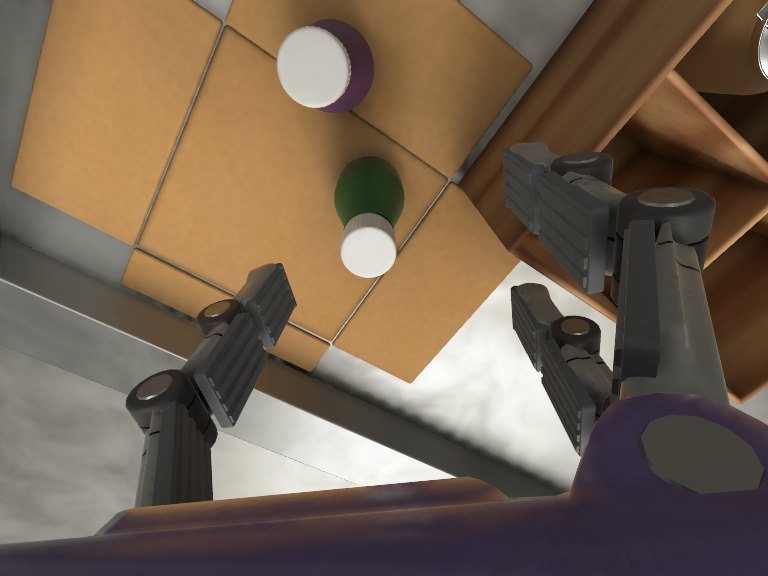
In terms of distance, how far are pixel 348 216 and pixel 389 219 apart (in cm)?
1.8

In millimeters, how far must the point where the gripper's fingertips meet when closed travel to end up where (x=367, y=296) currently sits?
124

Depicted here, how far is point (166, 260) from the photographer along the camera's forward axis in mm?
257

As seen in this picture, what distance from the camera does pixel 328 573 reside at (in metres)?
0.028

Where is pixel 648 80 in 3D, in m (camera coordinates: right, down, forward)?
(0.083, -0.065, 0.127)

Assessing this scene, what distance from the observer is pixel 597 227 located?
0.080 meters

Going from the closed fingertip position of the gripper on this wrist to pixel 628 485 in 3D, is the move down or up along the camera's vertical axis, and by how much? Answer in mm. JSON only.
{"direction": "down", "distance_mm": 16}

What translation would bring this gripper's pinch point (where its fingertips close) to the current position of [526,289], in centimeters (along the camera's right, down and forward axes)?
(5.1, 0.2, 0.8)

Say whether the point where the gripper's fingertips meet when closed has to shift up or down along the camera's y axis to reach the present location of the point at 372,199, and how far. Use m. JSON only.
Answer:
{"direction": "up", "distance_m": 0.038}

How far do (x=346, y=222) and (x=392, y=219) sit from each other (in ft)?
0.082

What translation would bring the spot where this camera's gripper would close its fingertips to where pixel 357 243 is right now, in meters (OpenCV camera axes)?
(-0.014, -0.015, 0.005)

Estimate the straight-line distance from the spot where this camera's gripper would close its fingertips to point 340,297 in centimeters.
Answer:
13.0

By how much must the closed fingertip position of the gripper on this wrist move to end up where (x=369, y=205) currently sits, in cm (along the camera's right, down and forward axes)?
(-1.0, -3.4, 2.8)

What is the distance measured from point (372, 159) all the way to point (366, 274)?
3.43 inches

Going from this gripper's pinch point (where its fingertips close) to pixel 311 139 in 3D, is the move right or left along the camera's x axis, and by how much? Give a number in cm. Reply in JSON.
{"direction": "left", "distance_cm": 4.4}

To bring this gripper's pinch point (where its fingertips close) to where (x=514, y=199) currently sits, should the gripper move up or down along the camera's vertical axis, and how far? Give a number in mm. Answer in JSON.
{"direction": "up", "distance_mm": 28}

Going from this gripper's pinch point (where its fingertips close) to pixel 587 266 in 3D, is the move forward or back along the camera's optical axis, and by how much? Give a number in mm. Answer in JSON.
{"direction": "back", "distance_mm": 62}

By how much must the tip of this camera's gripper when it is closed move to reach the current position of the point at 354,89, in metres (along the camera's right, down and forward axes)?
(-0.016, -0.079, 0.016)

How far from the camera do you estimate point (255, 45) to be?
0.202 m

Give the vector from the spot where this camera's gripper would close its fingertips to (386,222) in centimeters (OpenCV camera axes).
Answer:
(-0.3, -2.5, 1.5)
